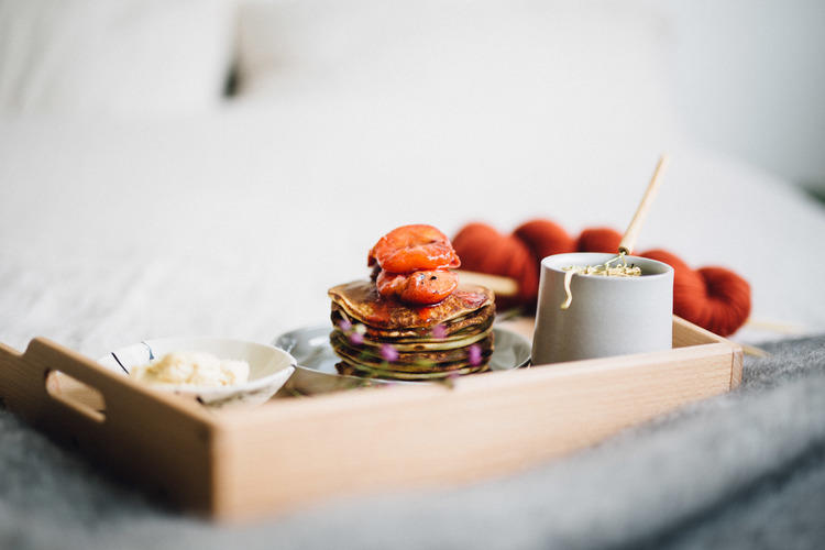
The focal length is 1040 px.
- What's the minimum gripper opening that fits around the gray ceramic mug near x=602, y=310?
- 8 cm
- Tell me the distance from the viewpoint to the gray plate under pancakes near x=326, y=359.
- 71 cm
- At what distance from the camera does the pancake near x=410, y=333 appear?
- 64 cm
